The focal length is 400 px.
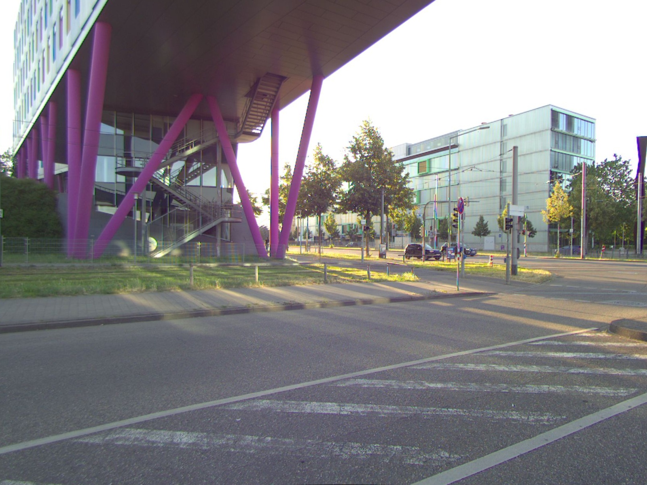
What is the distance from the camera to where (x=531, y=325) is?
756 centimetres

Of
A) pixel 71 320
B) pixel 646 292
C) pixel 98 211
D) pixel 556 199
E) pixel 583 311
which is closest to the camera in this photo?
pixel 71 320

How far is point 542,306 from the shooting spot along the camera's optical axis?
32.8 feet

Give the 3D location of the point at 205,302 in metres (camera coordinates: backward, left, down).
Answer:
(-9.81, 2.85, 1.41)

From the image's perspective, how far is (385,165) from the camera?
38.0m

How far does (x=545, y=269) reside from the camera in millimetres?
21255

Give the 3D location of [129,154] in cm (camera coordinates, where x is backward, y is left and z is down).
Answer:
(-3449, 1629, -713)

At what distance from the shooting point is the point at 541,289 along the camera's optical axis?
14044 millimetres

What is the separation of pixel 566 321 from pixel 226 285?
9.29m

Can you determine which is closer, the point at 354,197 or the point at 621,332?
the point at 621,332

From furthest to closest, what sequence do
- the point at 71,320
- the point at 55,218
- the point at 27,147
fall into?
1. the point at 27,147
2. the point at 55,218
3. the point at 71,320

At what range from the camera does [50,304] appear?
904 centimetres

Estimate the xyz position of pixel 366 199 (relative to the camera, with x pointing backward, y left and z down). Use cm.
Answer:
(-3767, -418, -392)

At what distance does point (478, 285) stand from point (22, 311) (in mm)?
14042

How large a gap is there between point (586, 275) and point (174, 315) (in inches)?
745

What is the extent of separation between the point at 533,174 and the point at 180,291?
77421 mm

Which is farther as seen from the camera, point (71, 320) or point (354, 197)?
point (354, 197)

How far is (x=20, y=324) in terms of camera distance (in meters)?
7.49

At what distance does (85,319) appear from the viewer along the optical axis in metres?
7.99

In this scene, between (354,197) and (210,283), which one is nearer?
(210,283)

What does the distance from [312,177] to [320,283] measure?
38.2 meters

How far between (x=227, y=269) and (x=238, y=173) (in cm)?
1357

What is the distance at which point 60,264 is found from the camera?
2012 centimetres
